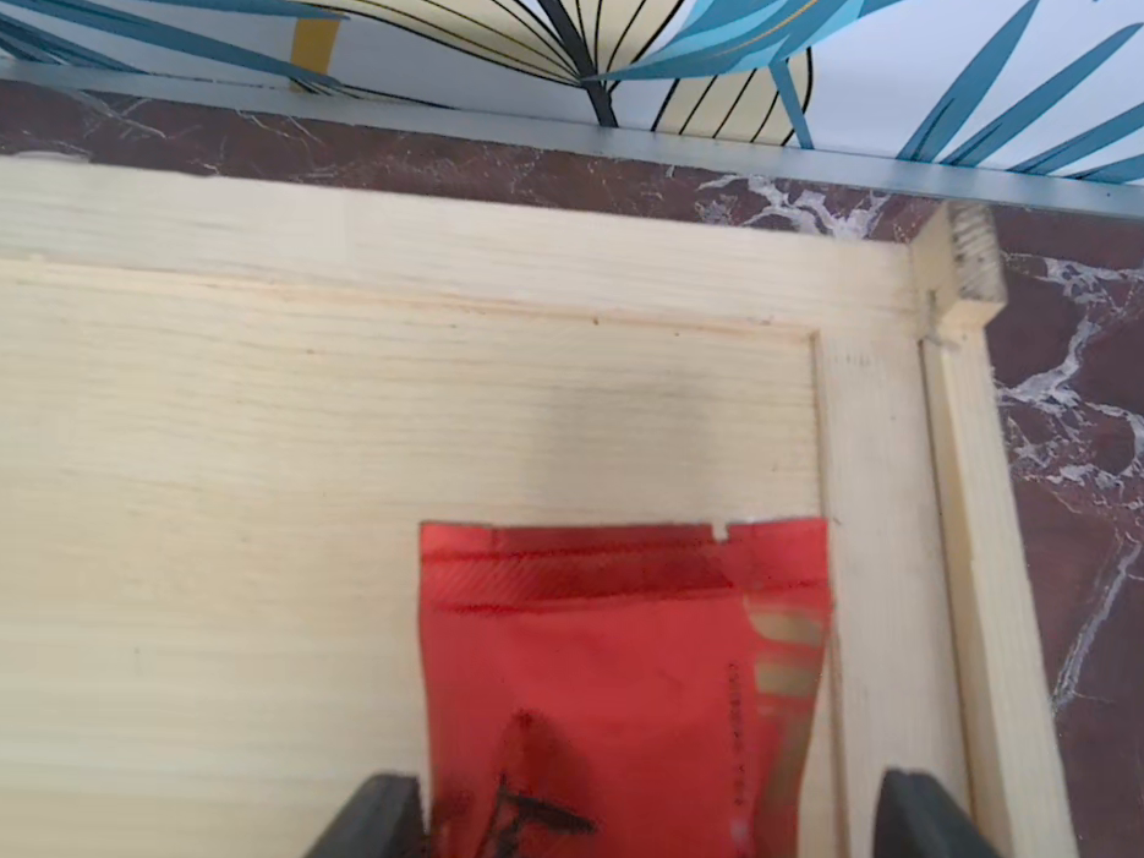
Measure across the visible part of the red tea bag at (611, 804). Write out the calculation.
True span ≈ 3.9 cm
Endpoints: (432, 804), (797, 804)
Span in the image = 797 − 432 = 365 px
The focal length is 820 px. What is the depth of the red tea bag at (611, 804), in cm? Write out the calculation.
Depth = focal length × true span ÷ span in the image = 820 × 3.9 ÷ 365 = 8.8 cm
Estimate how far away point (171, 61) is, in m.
0.420
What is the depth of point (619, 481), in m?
0.138
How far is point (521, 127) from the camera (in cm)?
43.5
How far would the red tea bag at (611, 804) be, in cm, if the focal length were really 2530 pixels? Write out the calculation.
Depth = focal length × true span ÷ span in the image = 2530 × 3.9 ÷ 365 = 27.0 cm
